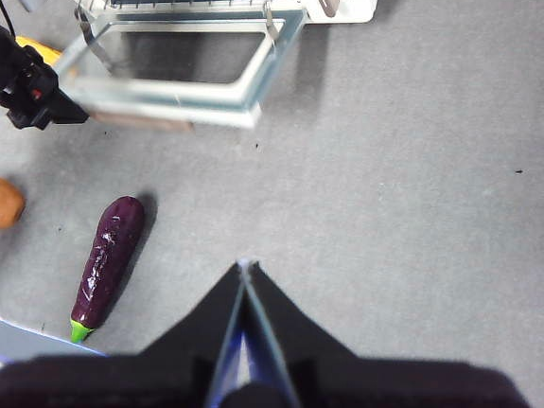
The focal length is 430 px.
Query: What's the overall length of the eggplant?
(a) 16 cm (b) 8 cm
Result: (a) 16 cm
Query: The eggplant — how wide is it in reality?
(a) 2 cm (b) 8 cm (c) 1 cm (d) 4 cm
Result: (d) 4 cm
